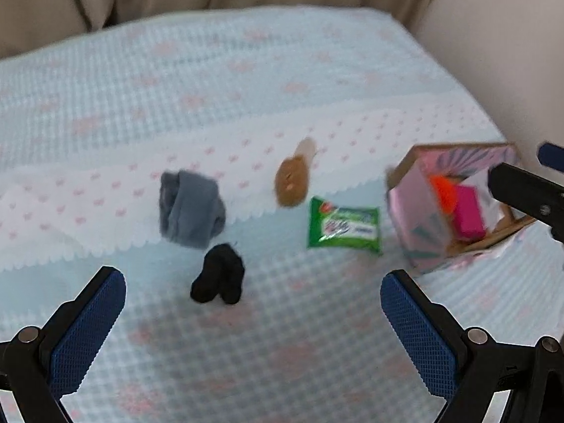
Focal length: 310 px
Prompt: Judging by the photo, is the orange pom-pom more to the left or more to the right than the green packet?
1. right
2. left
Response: 1

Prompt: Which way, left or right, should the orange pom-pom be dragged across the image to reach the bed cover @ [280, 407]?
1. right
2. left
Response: 2

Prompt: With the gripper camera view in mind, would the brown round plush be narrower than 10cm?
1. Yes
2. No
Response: 1

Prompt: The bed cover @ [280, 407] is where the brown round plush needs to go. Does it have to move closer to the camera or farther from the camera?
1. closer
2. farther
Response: 1

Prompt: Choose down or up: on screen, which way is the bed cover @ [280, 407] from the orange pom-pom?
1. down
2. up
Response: 1

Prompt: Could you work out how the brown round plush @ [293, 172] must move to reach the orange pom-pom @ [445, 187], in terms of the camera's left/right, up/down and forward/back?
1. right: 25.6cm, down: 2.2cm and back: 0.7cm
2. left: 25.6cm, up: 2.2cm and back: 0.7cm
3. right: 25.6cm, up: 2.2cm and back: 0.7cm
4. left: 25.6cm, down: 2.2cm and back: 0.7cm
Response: 1

